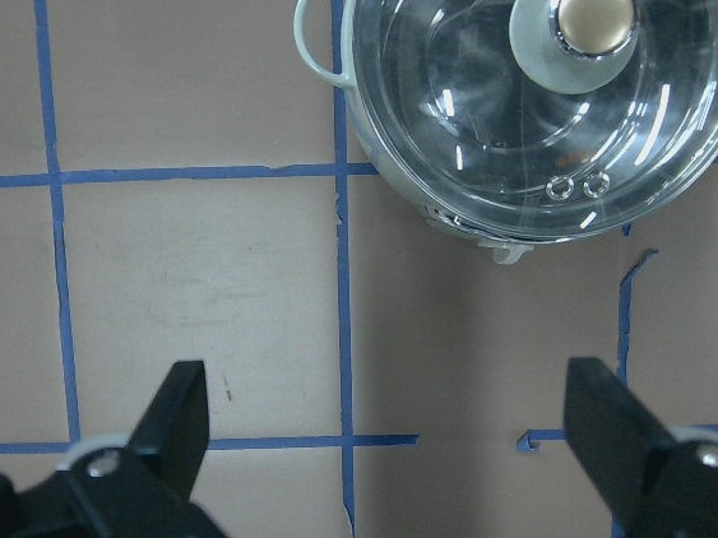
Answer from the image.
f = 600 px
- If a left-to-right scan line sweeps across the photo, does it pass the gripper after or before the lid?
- Before.
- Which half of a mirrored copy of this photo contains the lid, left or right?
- Left.
